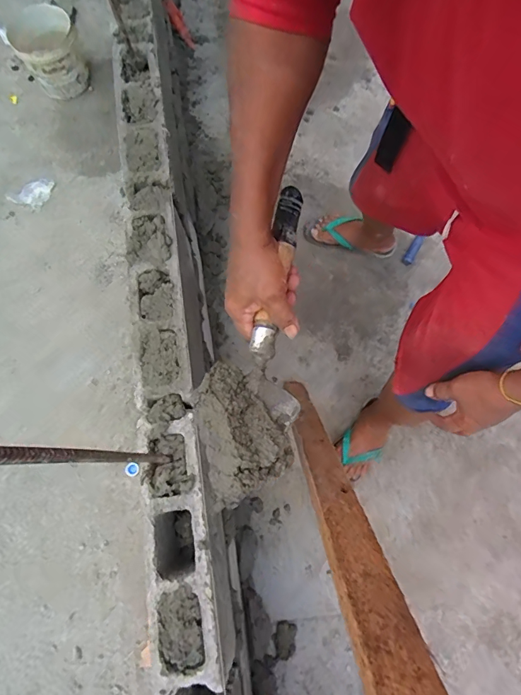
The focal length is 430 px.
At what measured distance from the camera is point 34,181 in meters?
1.389

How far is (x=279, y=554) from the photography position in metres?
1.055

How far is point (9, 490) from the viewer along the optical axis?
111.3 cm

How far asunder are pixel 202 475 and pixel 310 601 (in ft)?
1.899

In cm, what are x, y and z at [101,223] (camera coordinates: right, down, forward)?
(-49.7, -38.7, 133.7)

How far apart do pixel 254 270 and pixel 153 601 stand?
1.635ft

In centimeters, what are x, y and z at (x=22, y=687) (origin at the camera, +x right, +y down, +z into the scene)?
(-55.0, 78.4, 98.8)

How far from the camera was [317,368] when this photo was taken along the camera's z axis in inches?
47.17

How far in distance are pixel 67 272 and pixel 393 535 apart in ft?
3.853

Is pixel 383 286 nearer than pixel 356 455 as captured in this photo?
No

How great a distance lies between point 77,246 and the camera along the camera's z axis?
4.317 ft

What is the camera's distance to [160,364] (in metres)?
0.711

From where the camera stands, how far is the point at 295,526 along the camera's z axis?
107.6 centimetres

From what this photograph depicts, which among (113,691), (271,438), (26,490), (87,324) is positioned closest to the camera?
(271,438)

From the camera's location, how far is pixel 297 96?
409 mm

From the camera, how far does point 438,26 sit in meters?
0.233

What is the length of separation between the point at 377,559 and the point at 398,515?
716 mm

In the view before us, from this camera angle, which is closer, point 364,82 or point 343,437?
point 343,437

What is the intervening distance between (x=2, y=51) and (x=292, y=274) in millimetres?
1663

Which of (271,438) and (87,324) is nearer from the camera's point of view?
(271,438)

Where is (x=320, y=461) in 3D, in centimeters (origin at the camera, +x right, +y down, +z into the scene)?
(9.4, 17.7, 66.6)

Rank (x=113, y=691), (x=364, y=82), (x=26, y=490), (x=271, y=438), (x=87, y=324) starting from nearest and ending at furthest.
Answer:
(x=271, y=438) < (x=113, y=691) < (x=26, y=490) < (x=87, y=324) < (x=364, y=82)

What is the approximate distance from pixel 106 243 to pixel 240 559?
3.210 feet
